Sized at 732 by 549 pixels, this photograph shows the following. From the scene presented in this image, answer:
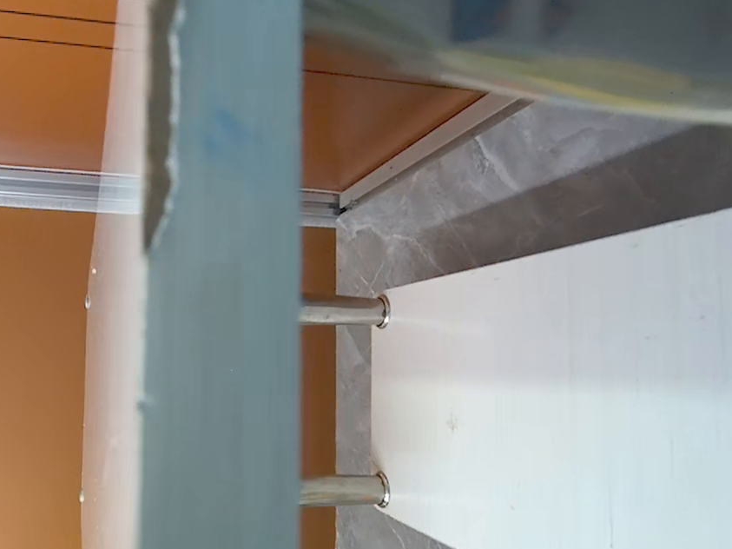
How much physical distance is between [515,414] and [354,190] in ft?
1.507

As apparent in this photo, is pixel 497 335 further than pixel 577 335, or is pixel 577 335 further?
pixel 497 335

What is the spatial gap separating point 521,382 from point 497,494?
7.6 cm

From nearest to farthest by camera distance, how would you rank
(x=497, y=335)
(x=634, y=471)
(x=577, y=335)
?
(x=634, y=471)
(x=577, y=335)
(x=497, y=335)

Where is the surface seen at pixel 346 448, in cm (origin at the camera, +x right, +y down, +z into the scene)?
(-3.0, 21.7, 80.0)

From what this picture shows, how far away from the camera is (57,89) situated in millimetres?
526

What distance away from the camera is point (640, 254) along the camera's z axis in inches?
14.63

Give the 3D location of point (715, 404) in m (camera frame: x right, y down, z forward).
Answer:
(0.148, 0.057, 0.328)

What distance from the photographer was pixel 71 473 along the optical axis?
28.45 inches

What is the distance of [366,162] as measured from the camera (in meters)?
0.787

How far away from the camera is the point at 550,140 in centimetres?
53.1

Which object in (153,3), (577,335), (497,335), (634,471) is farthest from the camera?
(497,335)

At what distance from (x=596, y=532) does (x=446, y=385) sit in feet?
0.514

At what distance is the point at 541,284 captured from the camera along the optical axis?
431mm

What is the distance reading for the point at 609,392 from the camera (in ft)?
1.242

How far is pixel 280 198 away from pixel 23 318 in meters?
0.809

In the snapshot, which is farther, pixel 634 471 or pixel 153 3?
pixel 634 471

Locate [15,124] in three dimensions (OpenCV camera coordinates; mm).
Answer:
(-391, -165, 591)

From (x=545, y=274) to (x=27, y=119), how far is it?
526 mm

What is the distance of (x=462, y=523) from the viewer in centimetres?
47.9

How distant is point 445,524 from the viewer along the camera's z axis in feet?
1.632

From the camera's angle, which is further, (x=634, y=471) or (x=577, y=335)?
(x=577, y=335)

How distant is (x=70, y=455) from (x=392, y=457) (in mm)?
455
